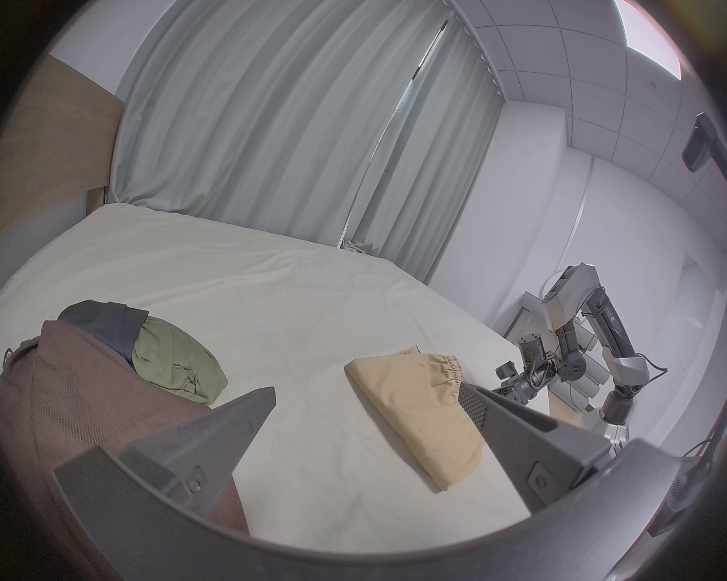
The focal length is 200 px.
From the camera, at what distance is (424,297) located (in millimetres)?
1075

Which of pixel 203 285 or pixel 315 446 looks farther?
pixel 203 285

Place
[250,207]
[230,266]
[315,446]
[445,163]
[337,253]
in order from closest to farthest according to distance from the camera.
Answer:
1. [315,446]
2. [230,266]
3. [250,207]
4. [337,253]
5. [445,163]

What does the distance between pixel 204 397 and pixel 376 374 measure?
25.6 cm

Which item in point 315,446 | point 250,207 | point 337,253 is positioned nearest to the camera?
point 315,446

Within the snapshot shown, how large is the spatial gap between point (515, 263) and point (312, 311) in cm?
226.3

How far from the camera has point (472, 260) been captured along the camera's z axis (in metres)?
2.038

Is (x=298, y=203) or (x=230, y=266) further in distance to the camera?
(x=298, y=203)

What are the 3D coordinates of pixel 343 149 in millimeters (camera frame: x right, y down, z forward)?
(-123, -871, 1042)

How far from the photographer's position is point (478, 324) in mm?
1059

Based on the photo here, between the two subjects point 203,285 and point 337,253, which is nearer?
point 203,285

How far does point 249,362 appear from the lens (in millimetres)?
266

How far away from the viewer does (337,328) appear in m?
0.458

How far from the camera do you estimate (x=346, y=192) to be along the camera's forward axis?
48.32 inches

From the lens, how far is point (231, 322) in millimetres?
318

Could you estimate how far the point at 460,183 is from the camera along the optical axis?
1802mm

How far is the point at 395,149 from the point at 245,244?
4.032 feet

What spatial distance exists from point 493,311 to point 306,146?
2.370 m

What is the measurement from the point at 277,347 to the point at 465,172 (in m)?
2.333

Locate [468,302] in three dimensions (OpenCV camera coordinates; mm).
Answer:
(1216, 129, 2100)

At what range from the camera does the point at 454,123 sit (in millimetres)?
1342

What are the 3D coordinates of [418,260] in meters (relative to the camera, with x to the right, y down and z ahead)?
(0.602, -0.336, 2.086)

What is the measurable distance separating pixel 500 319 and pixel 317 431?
2510 millimetres
